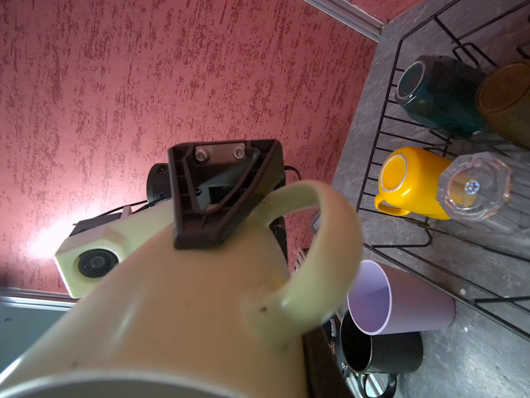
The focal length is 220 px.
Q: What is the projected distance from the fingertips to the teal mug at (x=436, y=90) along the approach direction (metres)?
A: Estimated 0.239 meters.
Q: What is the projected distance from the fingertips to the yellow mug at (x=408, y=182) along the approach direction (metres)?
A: Estimated 0.199 meters.
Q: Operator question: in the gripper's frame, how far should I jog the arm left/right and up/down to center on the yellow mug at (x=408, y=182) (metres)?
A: The gripper should go 0.154 meters to the right and 0.026 meters down.
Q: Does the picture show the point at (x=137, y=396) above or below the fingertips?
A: The point at (x=137, y=396) appears below the fingertips in the picture.
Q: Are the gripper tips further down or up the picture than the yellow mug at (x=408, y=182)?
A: The gripper tips are further down in the picture.
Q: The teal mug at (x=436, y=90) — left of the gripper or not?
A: no
